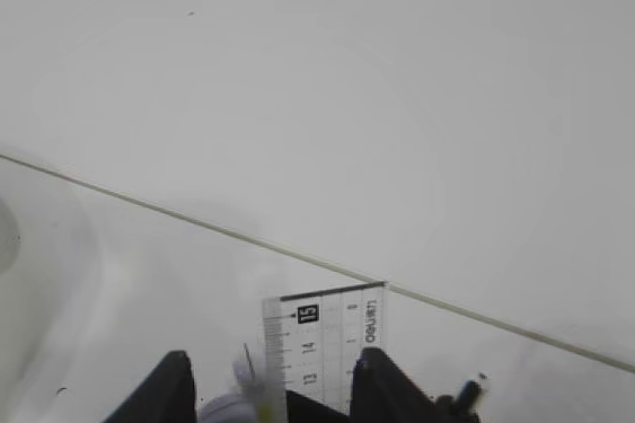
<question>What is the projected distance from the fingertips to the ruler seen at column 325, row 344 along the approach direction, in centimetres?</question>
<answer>The ruler seen at column 325, row 344 is 1.3 cm ahead.</answer>
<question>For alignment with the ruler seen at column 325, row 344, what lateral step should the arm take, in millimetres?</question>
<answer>That's 13 mm to the right.</answer>
